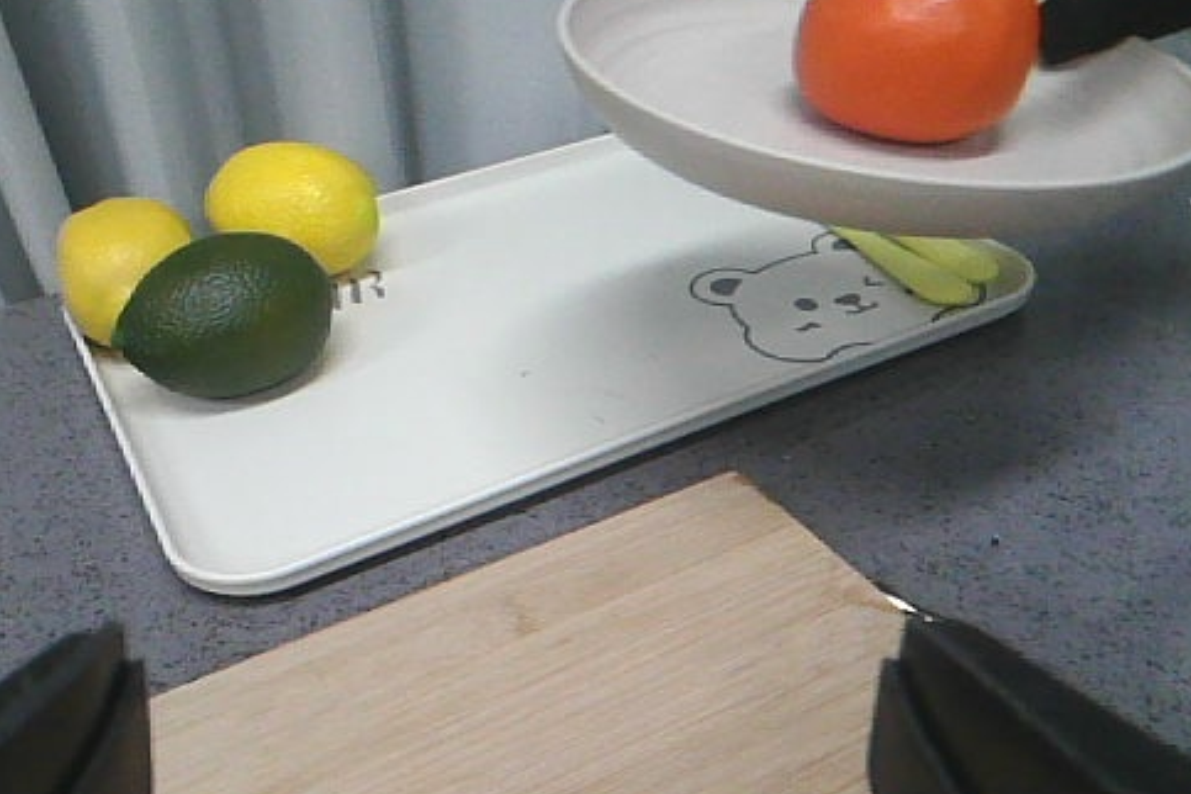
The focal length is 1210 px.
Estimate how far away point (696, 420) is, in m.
0.455
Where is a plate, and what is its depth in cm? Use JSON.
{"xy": [679, 43], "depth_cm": 45.6}
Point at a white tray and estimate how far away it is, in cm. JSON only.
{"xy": [568, 309], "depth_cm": 54.8}
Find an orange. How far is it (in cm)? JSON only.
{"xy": [918, 30], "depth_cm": 35.2}
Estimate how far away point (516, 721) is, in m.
0.333
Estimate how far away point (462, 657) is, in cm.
35.4
